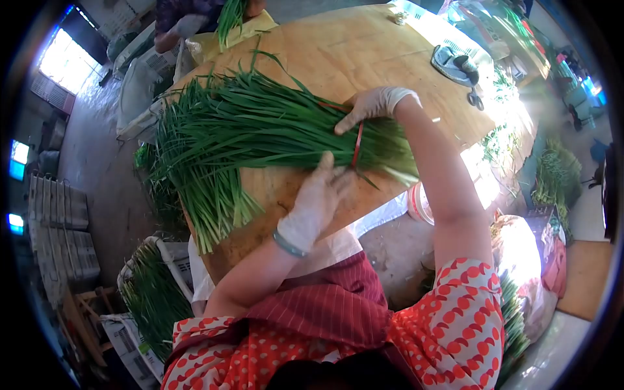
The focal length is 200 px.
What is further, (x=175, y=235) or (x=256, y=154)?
(x=175, y=235)

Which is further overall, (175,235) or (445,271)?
(175,235)

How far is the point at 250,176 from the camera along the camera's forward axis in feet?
1.266

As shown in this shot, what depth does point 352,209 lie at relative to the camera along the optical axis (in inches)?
14.36

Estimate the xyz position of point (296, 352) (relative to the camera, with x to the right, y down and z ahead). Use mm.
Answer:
(-19, 167, 161)

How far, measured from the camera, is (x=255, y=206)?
36.8 centimetres

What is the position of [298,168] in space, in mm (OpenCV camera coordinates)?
(-29, -49, 372)

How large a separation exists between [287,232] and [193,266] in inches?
15.02

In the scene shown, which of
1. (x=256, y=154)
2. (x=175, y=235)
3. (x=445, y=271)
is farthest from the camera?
(x=175, y=235)

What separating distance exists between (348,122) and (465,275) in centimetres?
26.7

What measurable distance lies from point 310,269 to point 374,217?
0.515m

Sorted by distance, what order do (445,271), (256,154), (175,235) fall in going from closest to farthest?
1. (445,271)
2. (256,154)
3. (175,235)

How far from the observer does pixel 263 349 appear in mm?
157

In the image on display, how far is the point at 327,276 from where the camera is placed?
14.29 inches

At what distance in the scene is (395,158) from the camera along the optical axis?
0.323 metres

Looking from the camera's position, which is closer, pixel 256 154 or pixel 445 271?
pixel 445 271

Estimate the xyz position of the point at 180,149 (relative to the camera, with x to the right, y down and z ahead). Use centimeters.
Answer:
(-28.8, -9.5, 35.2)

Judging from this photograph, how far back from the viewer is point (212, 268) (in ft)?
1.177

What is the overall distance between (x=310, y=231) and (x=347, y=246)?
0.424 ft

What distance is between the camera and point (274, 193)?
0.376m

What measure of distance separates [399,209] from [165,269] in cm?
90.6

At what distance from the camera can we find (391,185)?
36.7 cm

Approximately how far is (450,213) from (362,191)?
184 millimetres
